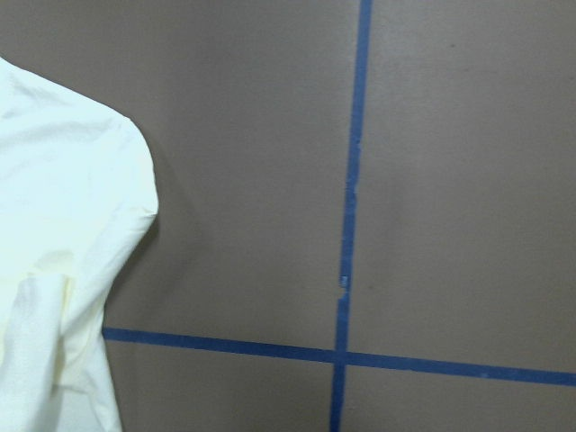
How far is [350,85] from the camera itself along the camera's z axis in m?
0.35

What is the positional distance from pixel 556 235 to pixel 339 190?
0.18 m

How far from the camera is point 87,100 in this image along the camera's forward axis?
364 millimetres

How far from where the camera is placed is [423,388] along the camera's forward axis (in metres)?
0.33

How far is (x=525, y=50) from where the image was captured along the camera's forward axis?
0.35 metres

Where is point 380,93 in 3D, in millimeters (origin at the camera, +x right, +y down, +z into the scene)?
(77, -103, 352)

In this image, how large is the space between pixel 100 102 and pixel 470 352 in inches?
14.67

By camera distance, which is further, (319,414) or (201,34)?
(201,34)

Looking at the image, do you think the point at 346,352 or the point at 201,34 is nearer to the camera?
the point at 346,352

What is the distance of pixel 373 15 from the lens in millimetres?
359

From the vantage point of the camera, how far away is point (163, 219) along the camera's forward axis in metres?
0.35

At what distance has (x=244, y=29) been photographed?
36.4 centimetres

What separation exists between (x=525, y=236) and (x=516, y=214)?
1.9cm

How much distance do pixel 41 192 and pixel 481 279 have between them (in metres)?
0.38

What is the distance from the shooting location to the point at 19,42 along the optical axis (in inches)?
14.74

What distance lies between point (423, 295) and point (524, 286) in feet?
0.26

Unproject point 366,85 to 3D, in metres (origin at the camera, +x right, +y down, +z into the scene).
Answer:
(0.066, -0.109, 0.353)

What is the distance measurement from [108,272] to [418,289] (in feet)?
0.81

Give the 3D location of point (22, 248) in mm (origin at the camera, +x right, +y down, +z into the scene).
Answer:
(-225, 29, 351)

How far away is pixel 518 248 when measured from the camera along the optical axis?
333mm
